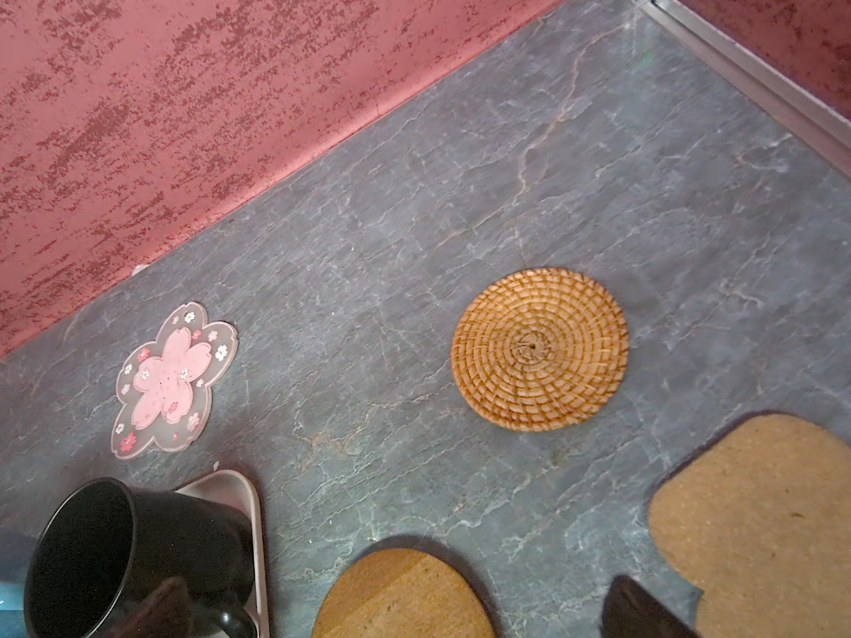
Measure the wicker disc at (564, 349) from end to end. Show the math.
True size ≈ 10.5 cm
Endpoints: (452, 349), (627, 349)
Size in the image = 627 - 452 = 175 px
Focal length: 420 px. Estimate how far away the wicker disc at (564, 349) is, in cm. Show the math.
Distance from the camera = focal length * true size / size in the image = 420 * 10.5 / 175 = 25.2 cm
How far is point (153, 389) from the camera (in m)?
0.408
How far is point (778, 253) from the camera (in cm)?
23.5
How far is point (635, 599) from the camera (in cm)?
8.5
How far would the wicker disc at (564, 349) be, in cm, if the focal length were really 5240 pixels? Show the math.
Distance from the camera = focal length * true size / size in the image = 5240 * 10.5 / 175 = 314.4 cm
